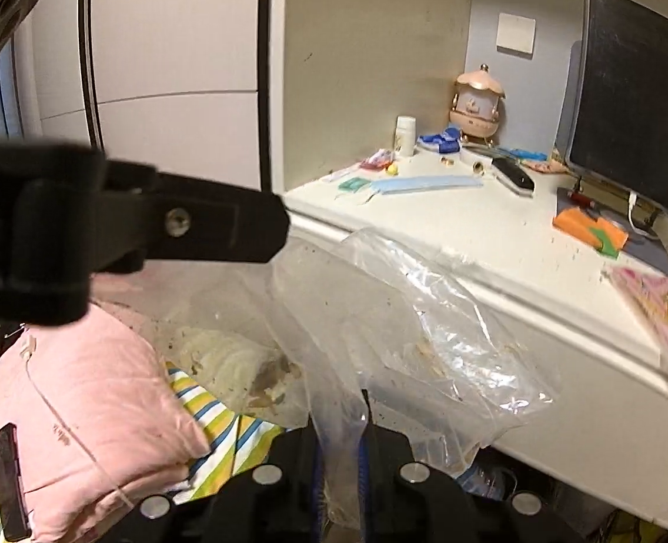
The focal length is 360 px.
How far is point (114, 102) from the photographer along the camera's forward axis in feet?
2.083

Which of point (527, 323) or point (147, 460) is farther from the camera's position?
point (147, 460)

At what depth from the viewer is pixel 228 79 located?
42.8 cm

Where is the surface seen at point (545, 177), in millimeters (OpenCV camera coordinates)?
(391, -187, 575)

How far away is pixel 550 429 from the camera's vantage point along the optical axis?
0.926 feet

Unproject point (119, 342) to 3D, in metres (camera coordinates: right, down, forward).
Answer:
(-0.336, 0.100, 0.483)

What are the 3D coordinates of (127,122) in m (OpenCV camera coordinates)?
(-0.433, -0.333, 0.632)

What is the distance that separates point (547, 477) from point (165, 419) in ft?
2.714

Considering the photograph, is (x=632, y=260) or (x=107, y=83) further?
(x=107, y=83)

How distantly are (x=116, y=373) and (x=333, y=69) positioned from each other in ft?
1.620

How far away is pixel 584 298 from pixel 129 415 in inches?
20.84

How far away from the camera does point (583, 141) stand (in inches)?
15.11

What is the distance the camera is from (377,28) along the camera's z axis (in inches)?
16.32

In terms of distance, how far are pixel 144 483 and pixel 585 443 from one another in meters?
0.502

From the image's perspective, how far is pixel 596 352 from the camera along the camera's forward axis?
0.759 ft

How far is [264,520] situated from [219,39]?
0.528m

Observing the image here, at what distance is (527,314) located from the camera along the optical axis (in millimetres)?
267

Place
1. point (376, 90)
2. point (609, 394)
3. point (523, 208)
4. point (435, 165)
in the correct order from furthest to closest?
point (435, 165) > point (376, 90) > point (523, 208) > point (609, 394)

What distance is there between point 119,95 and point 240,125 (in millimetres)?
411

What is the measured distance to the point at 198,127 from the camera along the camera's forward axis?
1.665ft

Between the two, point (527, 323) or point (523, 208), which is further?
point (523, 208)

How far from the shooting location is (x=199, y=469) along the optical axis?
44.2cm

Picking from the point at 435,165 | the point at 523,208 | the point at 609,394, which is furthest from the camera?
the point at 435,165
